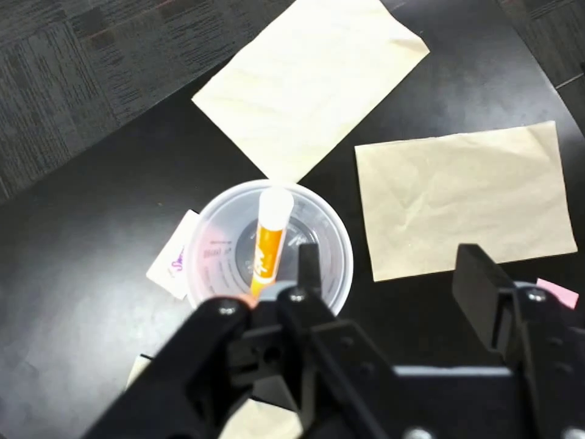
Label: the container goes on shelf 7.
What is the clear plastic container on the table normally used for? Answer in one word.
Holding
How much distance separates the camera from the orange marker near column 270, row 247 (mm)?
272 mm
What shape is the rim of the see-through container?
Round, like a circle
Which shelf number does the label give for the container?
The label says the container goes on shelf 7.
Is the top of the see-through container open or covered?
Open, with no lid
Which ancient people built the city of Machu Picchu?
The Inca
